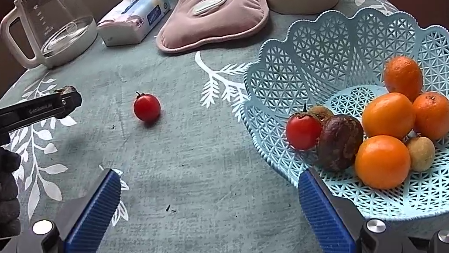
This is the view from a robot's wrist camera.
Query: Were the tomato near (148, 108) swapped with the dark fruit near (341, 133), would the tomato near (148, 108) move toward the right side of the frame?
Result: Yes
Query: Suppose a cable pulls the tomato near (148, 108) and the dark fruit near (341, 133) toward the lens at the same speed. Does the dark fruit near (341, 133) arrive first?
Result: Yes
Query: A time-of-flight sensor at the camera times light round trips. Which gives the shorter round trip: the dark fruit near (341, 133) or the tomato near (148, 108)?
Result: The dark fruit
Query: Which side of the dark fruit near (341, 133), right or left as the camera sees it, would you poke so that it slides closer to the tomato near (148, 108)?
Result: Right
